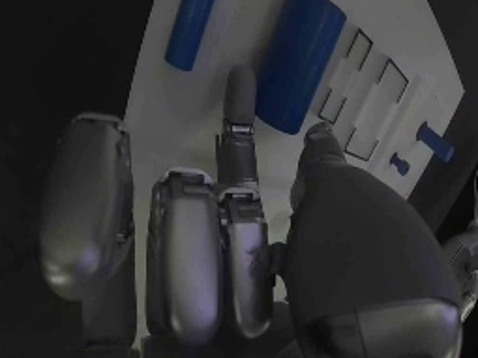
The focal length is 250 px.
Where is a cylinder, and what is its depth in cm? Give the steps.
Pixel: (297, 55)
Edges: (267, 48), (323, 70)
Size in the image = √((323 - 267)² + (70 - 48)²) = 60 px
Real size ≈ 3.0 cm
Depth = focal length × real size / size in the image = 250 × 3.0 / 60 = 12.5 cm
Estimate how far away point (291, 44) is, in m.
0.119
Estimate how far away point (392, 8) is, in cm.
17.1
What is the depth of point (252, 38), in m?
0.133
